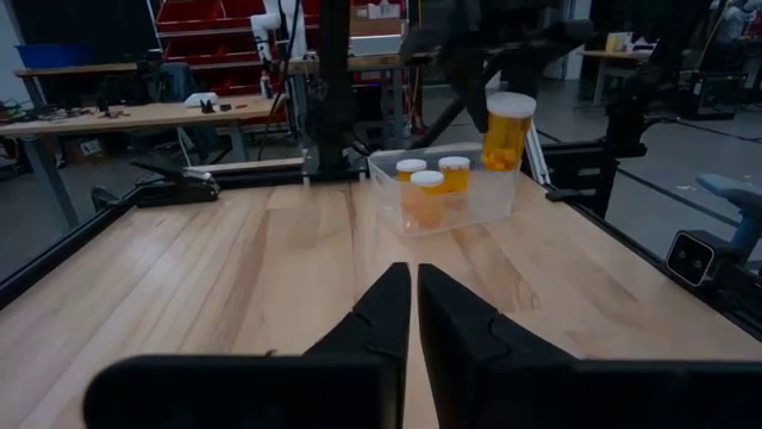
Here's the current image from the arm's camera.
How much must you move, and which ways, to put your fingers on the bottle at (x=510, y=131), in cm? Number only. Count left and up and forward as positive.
(-11.4, +0.6, +29.3)
